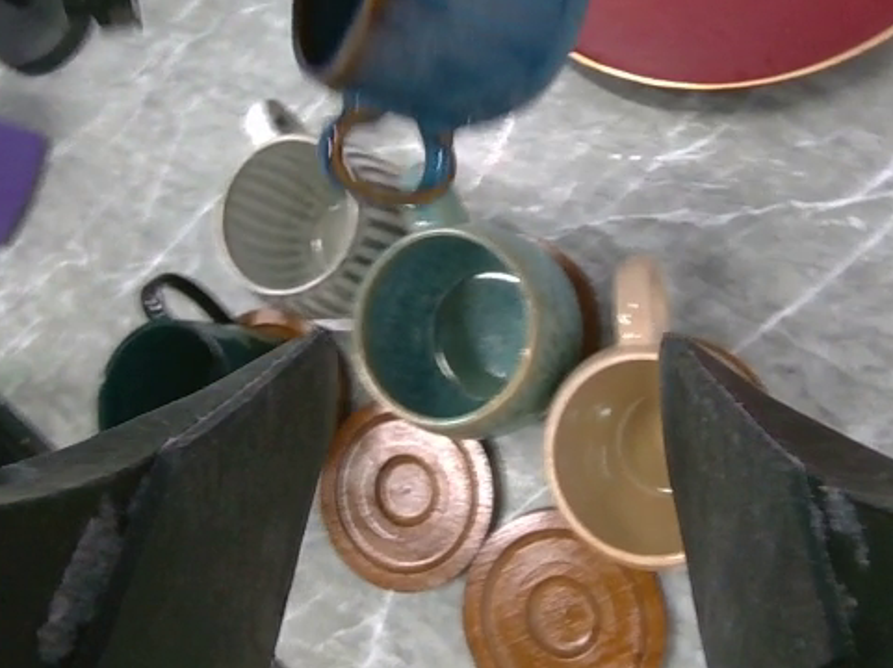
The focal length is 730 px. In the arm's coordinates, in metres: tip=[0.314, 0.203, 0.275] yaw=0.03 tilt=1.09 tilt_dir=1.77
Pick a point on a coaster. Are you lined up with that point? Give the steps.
Coaster: at (567, 626)
Going straight down, the gripper lands at: (642, 378)
Gap right in the image ≈ -0.055 m
Gap up in the image ≈ -0.126 m
Image right, in the arm's axes = (cos(yaw), sin(yaw)) = (cos(0.03), sin(0.03)) = (1.000, 0.030)
Image up, in the arm's axes = (-sin(yaw), cos(yaw)) = (-0.030, 1.000)
Move = gap right × image right + gap up × image up = -0.055 × (1.000, 0.030) + (-0.126) × (-0.030, 1.000) = (-0.051, -0.128) m
New position = tip + move = (0.314, 0.203) + (-0.051, -0.128) = (0.263, 0.075) m
Distance to move = √((-0.051)² + (-0.128)²) = 0.138 m
Lined up (within 0.02 m)? 0.138 ≥ 0.02, so no
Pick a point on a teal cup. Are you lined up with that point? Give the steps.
Teal cup: at (466, 310)
Going straight down, the gripper lands at: (642, 378)
Gap right in the image ≈ -0.106 m
Gap up in the image ≈ 0.040 m
Image right, in the arm's axes = (cos(yaw), sin(yaw)) = (cos(0.03), sin(0.03)) = (1.000, 0.030)
Image up, in the arm's axes = (-sin(yaw), cos(yaw)) = (-0.030, 1.000)
Move = gap right × image right + gap up × image up = -0.106 × (1.000, 0.030) + 0.040 × (-0.030, 1.000) = (-0.107, 0.037) m
New position = tip + move = (0.314, 0.203) + (-0.107, 0.037) = (0.207, 0.240) m
Distance to move = √((-0.107)² + 0.037²) = 0.113 m
Lined up (within 0.02 m)? 0.113 ≥ 0.02, so no
